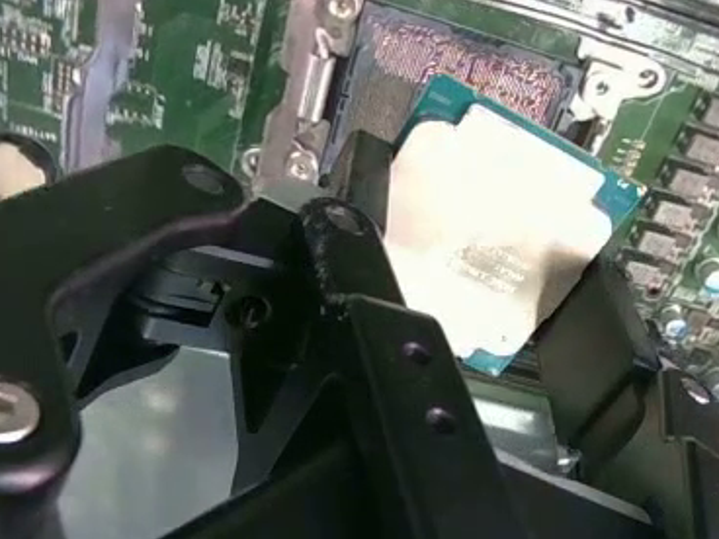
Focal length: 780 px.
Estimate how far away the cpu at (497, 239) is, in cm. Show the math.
Physical size ≈ 4.2 cm
Endpoints: (390, 174), (571, 285)
Apparent size = √((571 - 390)² + (285 - 174)²) = 212 px
Distance = focal length · physical size / apparent size = 780 · 4.2 / 212 = 15.5 cm
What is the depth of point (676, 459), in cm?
9.9
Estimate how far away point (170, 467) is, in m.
0.207
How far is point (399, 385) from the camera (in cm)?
8.0
